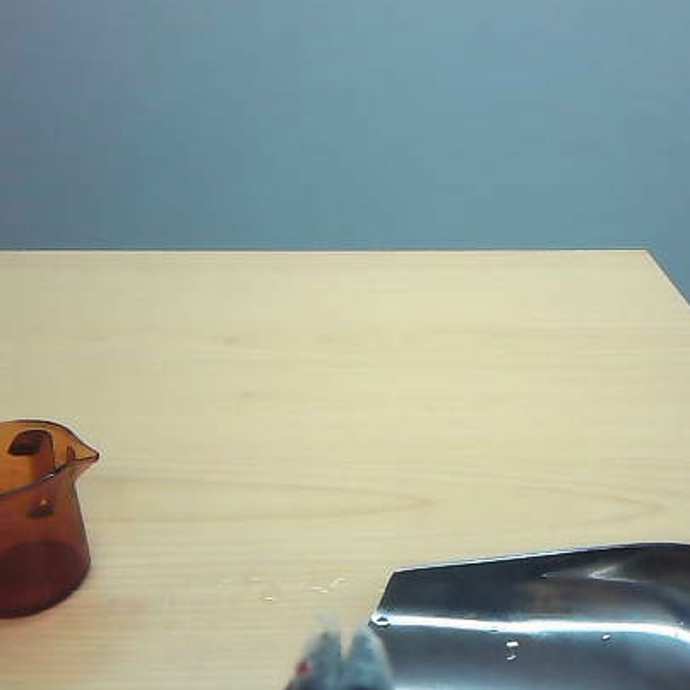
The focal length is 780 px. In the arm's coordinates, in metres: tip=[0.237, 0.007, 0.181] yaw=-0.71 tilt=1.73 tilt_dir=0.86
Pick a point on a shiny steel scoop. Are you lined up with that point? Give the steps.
Shiny steel scoop: pixel (632, 646)
Going straight down, the gripper lands: below the picture
Gap right in the picture ≈ 0.079 m
Gap up in the picture ≈ 0.139 m
Picture right, in the arm's axes = (cos(yaw), sin(yaw)) = (cos(-0.71), sin(-0.71)) = (0.758, -0.652)
Picture up, in the arm's axes = (-sin(yaw), cos(yaw)) = (0.652, 0.758)
Move = gap right · picture right + gap up · picture up = 0.079 · (0.758, -0.652) + 0.139 · (0.652, 0.758) = (0.151, 0.054) m
Goal = tip + move = (0.237, 0.007) + (0.151, 0.054) = (0.388, 0.061) m
Distance to move = √(0.151² + 0.054²) = 0.160 m
Lined up (within 0.02 m)? 0.160 ≥ 0.02, so no
